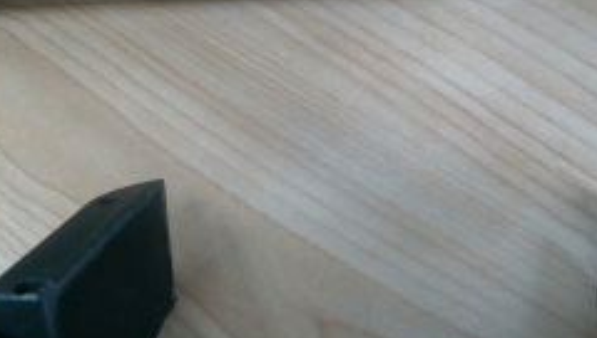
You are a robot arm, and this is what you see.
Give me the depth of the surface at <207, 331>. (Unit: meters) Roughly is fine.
Roughly 0.10 m.
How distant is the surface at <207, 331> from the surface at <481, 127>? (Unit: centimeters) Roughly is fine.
approx 7 cm
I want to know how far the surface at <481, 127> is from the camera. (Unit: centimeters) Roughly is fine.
12 cm from the camera.
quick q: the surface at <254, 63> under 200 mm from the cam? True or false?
true
